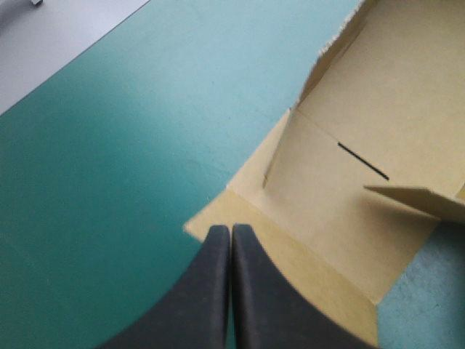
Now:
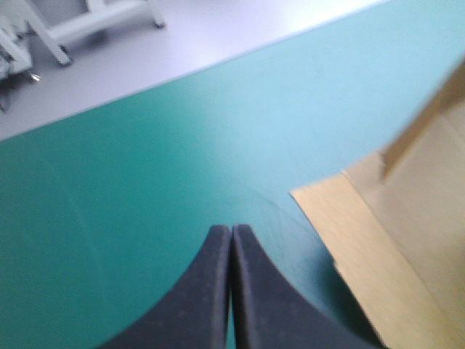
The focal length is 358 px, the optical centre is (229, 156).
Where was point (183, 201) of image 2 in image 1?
[110, 186]
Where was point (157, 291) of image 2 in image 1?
[115, 277]
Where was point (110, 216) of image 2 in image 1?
[43, 226]
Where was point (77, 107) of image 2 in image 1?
out of view
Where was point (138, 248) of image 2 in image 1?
[83, 246]
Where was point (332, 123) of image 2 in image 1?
[225, 60]
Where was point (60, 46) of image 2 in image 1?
out of view
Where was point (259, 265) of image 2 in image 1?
on the gripper
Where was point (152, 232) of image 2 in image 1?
[90, 226]
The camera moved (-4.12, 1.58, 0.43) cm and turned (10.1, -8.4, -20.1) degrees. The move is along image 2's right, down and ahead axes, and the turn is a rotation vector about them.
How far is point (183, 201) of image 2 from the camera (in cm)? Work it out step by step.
Same point in image 1: (110, 186)
Lens distortion: small
Without the rotation = (110, 186) rotated by (-10.1, 8.4, 20.1) degrees = (149, 214)
Parallax in x = 149 - 183 = -34 px
Pixels from centre = 149 - 229 = -80 px
Depth = (focal length * move right - pixels from centre * move ahead) / parallax = (358 * (-4.12) - (-80) * 0.43) / (-34) = (-1474.96 - (-34.4)) / (-34) = -1440.56 / (-34) = 42.4 cm
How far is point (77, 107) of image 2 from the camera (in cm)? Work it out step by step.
Same point in image 1: out of view, so can't triangulate
Depth by eye: about 167.1 cm
